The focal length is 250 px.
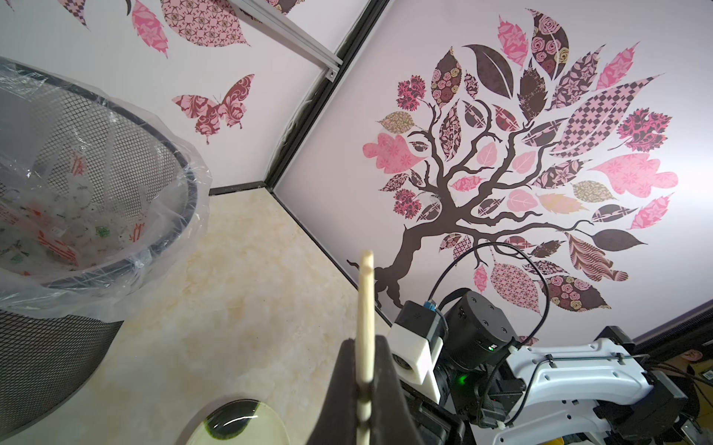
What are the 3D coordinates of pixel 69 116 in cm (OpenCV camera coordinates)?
(-29.8, -9.3, 25.5)

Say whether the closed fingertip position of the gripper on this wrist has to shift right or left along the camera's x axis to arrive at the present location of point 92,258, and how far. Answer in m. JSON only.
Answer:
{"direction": "left", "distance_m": 0.302}

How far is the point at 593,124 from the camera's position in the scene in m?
0.58

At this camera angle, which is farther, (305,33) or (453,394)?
(305,33)

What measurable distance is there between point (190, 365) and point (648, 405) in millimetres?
634

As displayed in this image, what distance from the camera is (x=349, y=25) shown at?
27.20 inches

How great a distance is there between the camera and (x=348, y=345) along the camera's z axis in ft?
0.29

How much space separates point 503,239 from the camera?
27.30 inches

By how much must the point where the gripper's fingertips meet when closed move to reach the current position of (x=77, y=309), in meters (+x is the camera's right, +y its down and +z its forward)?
(-0.170, 0.004, 0.055)

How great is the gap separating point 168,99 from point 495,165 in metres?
0.76

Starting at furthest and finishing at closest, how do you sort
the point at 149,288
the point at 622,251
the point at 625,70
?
the point at 622,251 → the point at 625,70 → the point at 149,288

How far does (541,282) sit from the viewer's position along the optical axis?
0.68 metres

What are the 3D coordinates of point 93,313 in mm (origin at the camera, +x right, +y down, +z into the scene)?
(-174, 61, 163)

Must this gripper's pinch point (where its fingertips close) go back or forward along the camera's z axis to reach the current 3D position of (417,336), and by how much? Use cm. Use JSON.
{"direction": "forward", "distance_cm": 9.7}

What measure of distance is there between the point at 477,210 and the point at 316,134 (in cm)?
54.5

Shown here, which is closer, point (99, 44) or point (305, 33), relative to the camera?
point (99, 44)

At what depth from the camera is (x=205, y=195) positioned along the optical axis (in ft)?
0.86

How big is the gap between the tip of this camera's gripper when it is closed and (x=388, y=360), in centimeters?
1.8

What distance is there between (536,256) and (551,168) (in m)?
0.22

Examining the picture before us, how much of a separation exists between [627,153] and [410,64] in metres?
0.55

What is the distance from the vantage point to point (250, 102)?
61.7 centimetres

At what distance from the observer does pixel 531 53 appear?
60.0cm

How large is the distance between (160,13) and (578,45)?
82.2 centimetres

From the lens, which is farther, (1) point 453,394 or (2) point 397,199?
(2) point 397,199

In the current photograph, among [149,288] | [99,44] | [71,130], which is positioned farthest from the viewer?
[99,44]

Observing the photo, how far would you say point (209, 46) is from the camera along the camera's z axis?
1.500 feet

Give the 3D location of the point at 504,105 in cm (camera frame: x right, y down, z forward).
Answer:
(37.2, -25.9, 63.7)
